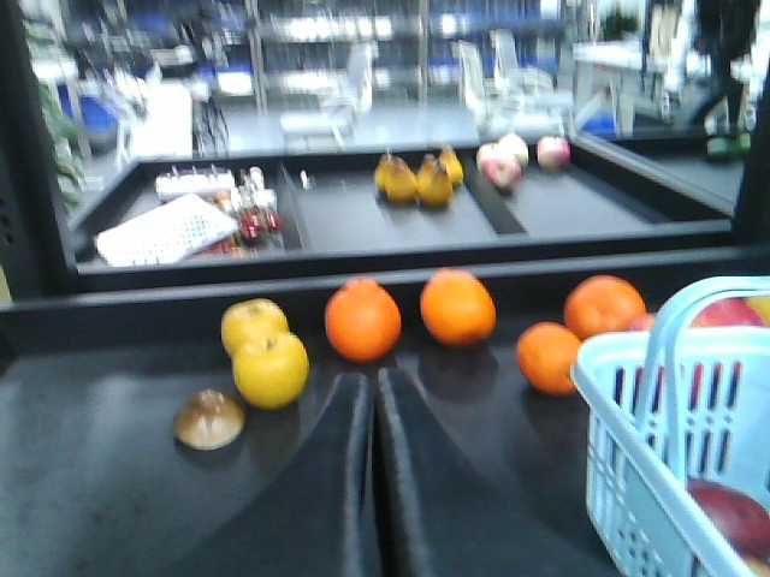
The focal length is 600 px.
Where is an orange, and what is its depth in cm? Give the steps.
Location: (455, 303)
Edges: (458, 269), (458, 346)
Span in pixels = 346 - 269 = 77 px
True span ≈ 9.8 cm
Depth = focal length * true span / span in pixels = 600 * 9.8 / 77 = 76.4 cm
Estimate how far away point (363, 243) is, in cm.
111.2
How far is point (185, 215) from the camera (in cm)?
113.3
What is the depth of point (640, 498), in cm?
40.0
